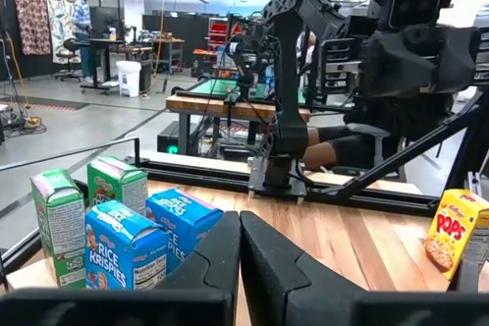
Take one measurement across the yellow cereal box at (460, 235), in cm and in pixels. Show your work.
Actual span ≈ 12.7 cm
Edges: (443, 274), (478, 198)
Span in the image = sqrt((478 - 443)^2 + (274 - 198)^2) = 84 px
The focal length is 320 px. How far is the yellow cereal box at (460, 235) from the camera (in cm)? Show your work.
Distance = focal length * actual span / span in the image = 320 * 12.7 / 84 = 48.4 cm
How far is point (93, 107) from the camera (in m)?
4.310
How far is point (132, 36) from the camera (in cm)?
482.6
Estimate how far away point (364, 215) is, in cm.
65.2
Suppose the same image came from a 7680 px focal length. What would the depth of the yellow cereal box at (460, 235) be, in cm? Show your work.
Distance = focal length * actual span / span in the image = 7680 * 12.7 / 84 = 1161.1 cm
